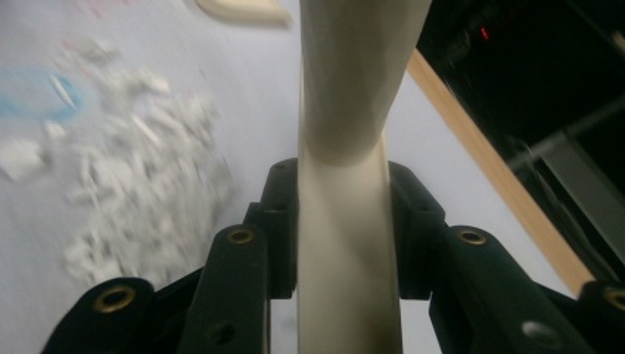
Is the surface at (609, 244) in excess of 2000 millimetres from the lens?

no

Quick one: depth of the surface at (294, 151)?

274 millimetres

What's the distance from my viewpoint to the surface at (207, 208)?

216 millimetres

What's the camera depth reading for the surface at (33, 87)?

210 millimetres

Please report the distance between the lens and the surface at (67, 22).

246 millimetres

